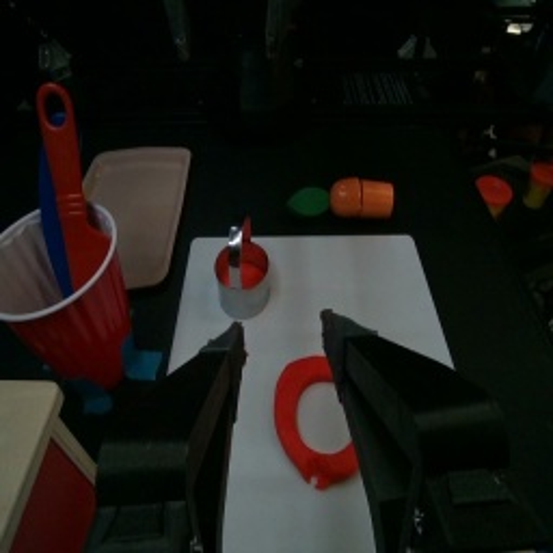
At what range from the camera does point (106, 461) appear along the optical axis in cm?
7.0

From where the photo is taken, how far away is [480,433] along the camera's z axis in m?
0.071

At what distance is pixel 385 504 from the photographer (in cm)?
10.0

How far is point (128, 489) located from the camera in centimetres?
6.9

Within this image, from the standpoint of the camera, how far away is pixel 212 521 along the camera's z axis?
9.8 cm

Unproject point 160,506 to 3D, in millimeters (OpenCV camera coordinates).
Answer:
(-24, 35, 69)

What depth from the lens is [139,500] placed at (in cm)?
6.9

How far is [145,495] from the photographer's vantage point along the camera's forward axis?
0.226ft

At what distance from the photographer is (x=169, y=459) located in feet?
0.229

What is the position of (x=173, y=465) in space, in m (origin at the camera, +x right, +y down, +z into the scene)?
(-0.021, 0.029, 0.069)

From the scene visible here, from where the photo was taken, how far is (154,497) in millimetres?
69
